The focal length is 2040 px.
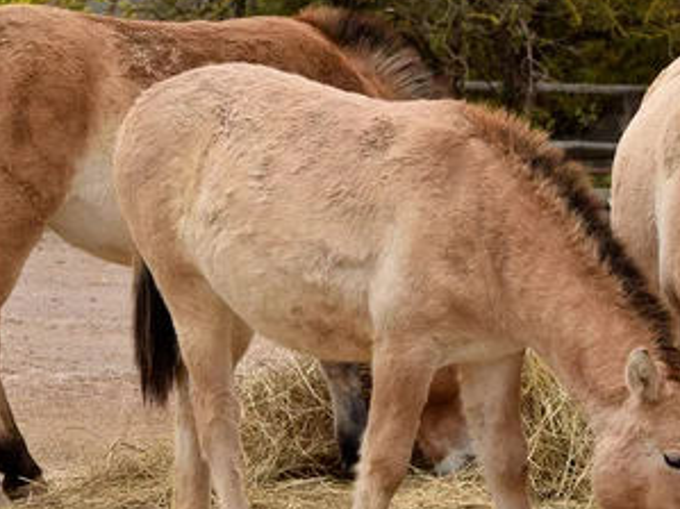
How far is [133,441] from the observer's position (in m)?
8.53

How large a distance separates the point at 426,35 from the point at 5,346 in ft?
19.2

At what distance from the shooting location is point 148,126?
20.0 ft

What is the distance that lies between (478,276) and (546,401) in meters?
2.33

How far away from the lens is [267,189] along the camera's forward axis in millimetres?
5718

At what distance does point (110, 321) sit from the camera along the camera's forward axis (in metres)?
12.3

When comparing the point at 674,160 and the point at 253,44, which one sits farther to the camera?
the point at 253,44

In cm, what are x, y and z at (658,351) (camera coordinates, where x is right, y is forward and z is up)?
(79, 503, -24)

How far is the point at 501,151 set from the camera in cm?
544

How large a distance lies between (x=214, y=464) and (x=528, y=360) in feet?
6.98

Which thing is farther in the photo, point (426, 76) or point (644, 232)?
point (426, 76)

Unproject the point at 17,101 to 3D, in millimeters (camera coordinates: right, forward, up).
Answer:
(-1157, 7429, 552)

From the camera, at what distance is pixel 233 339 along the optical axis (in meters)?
6.28

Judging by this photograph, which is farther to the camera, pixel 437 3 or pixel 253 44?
pixel 437 3

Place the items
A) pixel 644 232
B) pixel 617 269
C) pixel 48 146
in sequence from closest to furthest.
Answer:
pixel 617 269 < pixel 644 232 < pixel 48 146

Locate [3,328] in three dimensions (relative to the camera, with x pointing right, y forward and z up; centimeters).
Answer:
(-194, 1194, -43)

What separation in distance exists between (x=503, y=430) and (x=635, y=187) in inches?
44.9

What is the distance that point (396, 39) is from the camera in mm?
8434

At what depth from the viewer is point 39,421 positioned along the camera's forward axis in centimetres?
912

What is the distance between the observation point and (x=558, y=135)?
22.6m

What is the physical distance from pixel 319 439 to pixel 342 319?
240cm

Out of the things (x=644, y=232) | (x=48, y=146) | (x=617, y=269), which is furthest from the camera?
(x=48, y=146)

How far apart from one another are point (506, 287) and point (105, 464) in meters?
2.81
